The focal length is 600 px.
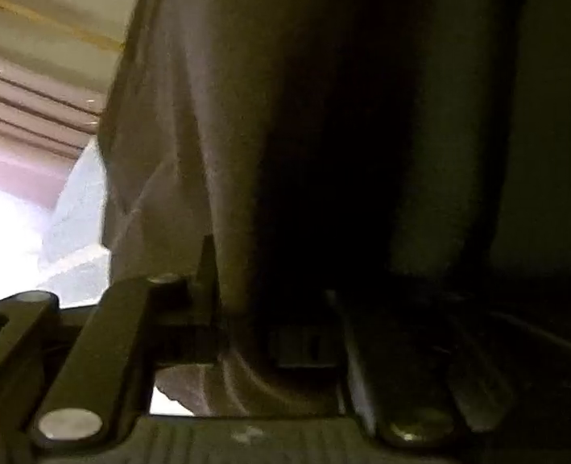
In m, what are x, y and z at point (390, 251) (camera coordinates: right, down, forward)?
(0.019, 0.004, 0.108)

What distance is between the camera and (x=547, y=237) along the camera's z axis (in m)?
0.10

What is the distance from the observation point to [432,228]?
4.09 inches

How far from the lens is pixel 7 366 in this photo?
0.07 metres

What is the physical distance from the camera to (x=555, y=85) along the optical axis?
9.5 cm

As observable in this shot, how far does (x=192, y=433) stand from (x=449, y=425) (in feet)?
0.09

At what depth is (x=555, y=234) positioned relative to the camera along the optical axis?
102 millimetres

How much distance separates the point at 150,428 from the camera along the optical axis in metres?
0.06

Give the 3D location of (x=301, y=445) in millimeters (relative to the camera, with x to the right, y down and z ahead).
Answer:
(2, 23, 62)

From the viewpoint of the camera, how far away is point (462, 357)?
82mm

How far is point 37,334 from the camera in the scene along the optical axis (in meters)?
0.08

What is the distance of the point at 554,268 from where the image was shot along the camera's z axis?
4.06 inches

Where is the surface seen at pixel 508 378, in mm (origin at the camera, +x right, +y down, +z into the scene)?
(28, 19, 71)
